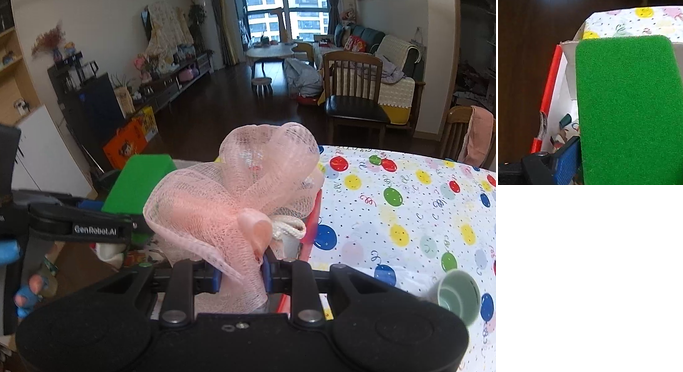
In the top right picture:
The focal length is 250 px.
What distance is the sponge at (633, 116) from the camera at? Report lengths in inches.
5.4 in
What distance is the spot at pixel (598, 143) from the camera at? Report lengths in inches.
5.2 in
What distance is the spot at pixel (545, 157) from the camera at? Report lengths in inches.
4.2 in
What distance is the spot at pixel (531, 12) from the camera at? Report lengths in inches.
71.3 in
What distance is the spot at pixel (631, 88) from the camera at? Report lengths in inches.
5.7 in
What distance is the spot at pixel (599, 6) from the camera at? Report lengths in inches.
70.0 in
